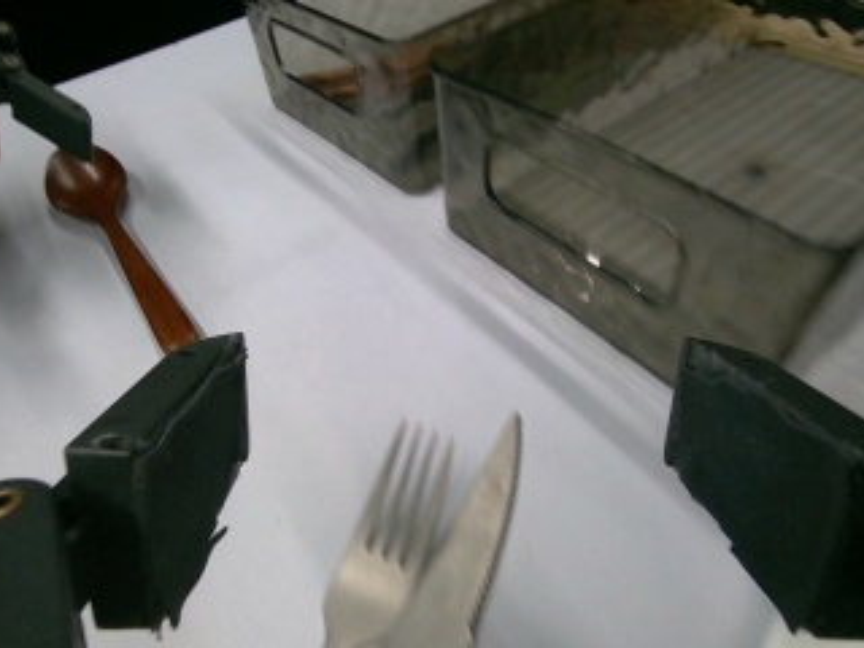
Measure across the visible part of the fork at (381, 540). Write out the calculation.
Physical span ≈ 2.4 cm
Opposite edges: (356, 529), (428, 560)
Span in the image = √((428 − 356)² + (560 − 529)²) = 78 px
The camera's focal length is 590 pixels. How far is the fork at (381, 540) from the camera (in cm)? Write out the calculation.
Depth = focal length × physical span / span in the image = 590 × 2.4 / 78 = 18.2 cm
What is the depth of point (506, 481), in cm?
18.5
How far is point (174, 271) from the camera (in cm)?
27.7
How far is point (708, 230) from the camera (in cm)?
15.3
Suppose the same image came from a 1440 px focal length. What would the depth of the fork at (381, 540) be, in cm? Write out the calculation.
Depth = focal length × physical span / span in the image = 1440 × 2.4 / 78 = 44.3 cm
